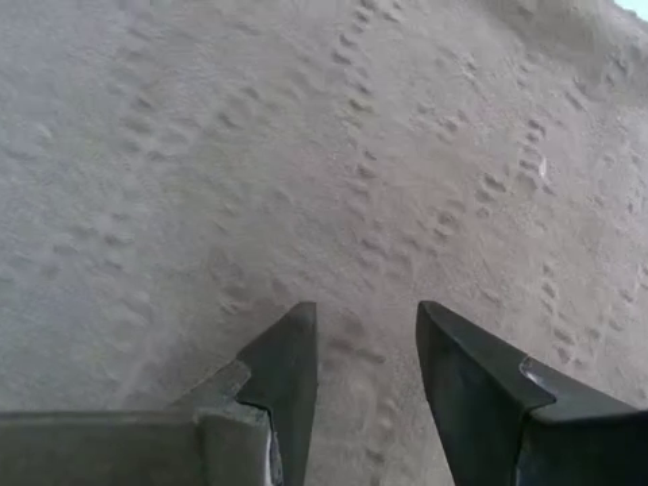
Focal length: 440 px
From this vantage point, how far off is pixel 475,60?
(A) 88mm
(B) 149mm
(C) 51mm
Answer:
B
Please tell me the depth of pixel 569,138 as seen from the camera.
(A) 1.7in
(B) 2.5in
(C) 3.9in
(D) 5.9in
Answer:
D
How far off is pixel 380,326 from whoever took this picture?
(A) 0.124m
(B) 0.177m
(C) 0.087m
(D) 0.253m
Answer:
A
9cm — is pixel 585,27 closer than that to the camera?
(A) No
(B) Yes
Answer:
A
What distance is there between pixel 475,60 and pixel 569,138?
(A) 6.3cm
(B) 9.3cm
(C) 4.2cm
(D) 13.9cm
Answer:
C
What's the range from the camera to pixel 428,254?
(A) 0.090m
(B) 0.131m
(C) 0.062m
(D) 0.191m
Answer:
B
